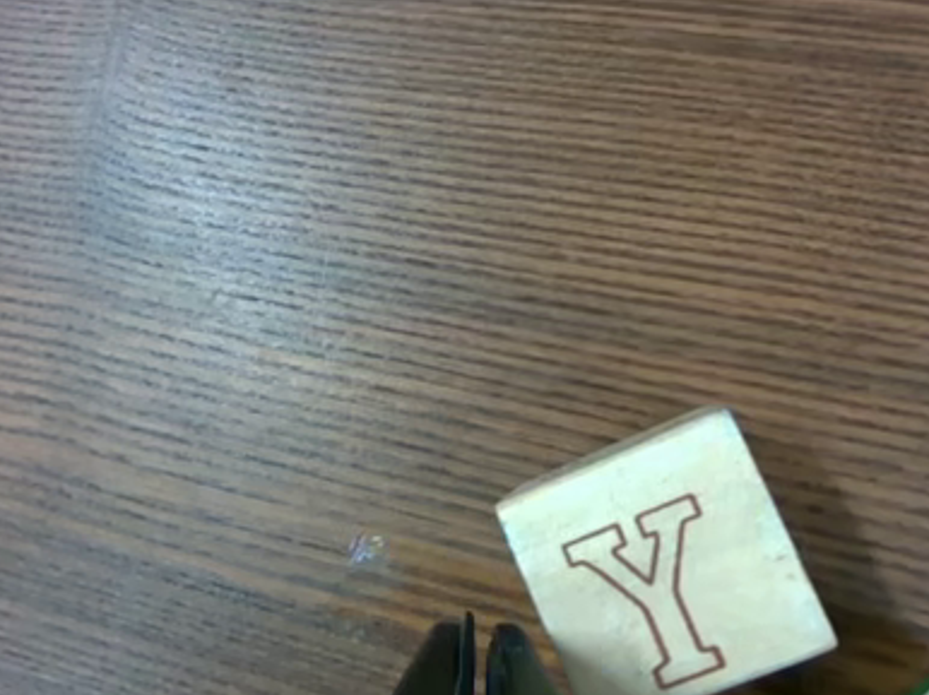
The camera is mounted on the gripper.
Question: open gripper how much for the cube at (655, 554)?
Answer: 3.0 centimeters

